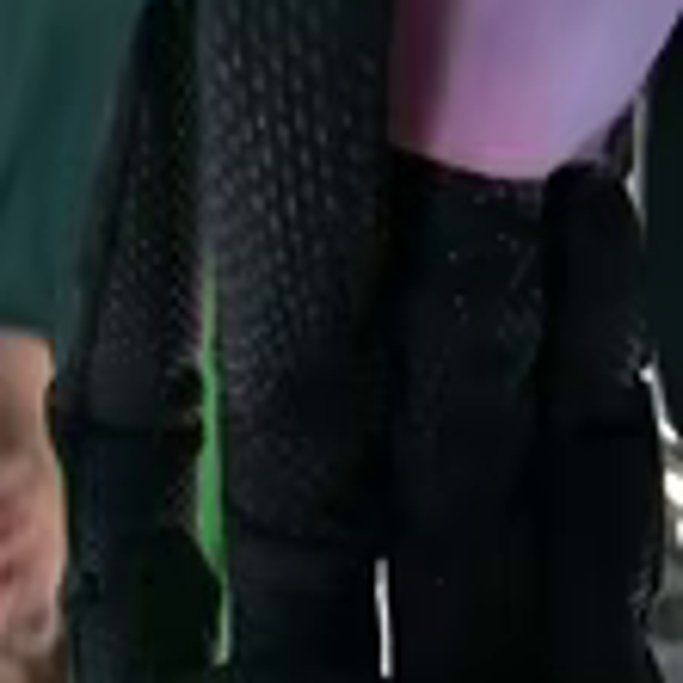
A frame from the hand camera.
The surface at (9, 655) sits 29.2 inches from the camera.
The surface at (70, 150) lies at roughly 28.8 inches from the camera.
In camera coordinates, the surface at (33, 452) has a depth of 29.2 inches.
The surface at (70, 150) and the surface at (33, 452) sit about 7.2 inches from each other.
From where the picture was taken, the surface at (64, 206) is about 29.3 inches away.
